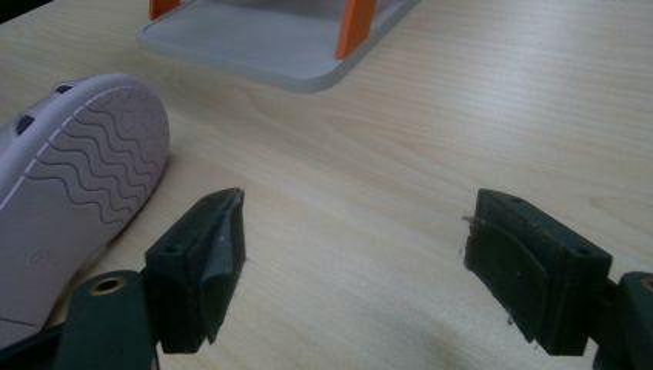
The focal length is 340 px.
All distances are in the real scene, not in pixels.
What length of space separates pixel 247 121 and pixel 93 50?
0.795 feet

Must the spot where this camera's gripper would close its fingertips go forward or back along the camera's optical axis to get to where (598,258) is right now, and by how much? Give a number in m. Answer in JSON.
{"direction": "back", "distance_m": 0.051}

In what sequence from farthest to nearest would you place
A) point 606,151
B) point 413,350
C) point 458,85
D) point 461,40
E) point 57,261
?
1. point 461,40
2. point 458,85
3. point 606,151
4. point 57,261
5. point 413,350

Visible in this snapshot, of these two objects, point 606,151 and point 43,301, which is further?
point 606,151

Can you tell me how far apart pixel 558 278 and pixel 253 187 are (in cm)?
15.1

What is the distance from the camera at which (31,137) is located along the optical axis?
0.129 meters

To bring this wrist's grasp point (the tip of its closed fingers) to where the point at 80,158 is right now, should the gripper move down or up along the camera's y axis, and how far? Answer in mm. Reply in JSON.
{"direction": "up", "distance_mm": 18}

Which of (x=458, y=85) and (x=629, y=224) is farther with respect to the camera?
(x=458, y=85)

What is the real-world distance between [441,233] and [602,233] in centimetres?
6.6

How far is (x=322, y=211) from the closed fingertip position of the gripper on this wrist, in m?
0.059

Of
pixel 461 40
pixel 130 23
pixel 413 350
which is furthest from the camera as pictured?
pixel 130 23

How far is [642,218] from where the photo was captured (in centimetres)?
14.2

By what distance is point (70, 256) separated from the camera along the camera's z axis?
0.490 feet

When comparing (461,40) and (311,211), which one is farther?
(461,40)

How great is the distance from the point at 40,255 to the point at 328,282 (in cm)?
12.0

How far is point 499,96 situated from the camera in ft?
0.669

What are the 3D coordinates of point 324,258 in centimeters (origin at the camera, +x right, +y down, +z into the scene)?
(-0.1, 3.3, 15.3)

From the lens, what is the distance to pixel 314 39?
0.882 feet

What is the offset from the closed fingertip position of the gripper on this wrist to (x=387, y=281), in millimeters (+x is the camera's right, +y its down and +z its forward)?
(17, 34, 29)

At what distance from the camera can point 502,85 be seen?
0.210 m

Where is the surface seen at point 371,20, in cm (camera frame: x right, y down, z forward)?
(3.7, -13.3, 27.1)

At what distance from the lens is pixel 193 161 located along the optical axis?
0.210m

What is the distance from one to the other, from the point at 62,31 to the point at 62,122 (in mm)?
364

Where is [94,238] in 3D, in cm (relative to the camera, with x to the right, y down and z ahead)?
(-11.1, 2.6, 16.0)

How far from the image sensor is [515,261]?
77 millimetres

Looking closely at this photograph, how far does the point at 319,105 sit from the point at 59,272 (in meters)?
0.166

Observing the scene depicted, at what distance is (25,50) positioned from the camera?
1.222 feet
